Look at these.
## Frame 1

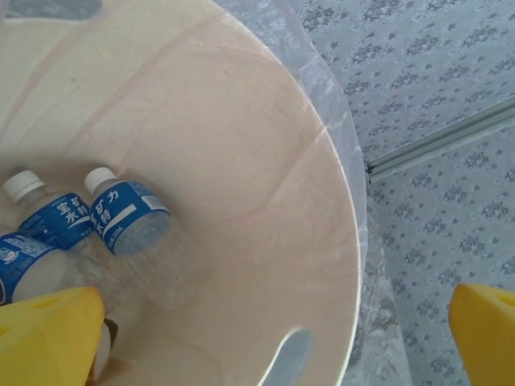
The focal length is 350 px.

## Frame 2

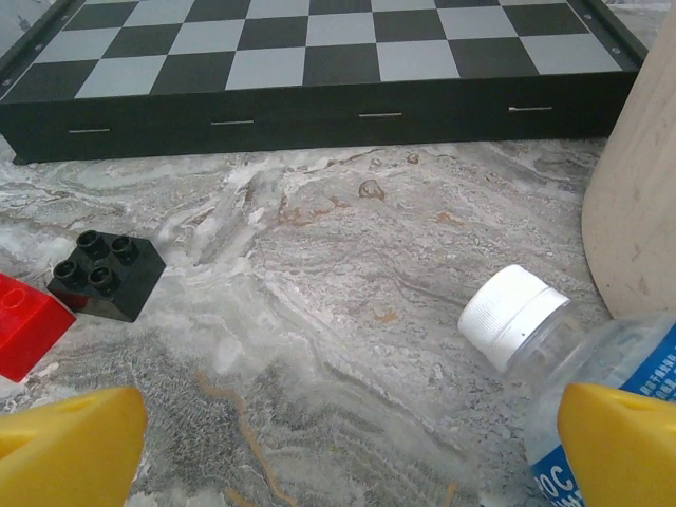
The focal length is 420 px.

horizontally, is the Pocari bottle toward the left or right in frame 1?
left

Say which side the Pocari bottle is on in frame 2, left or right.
right

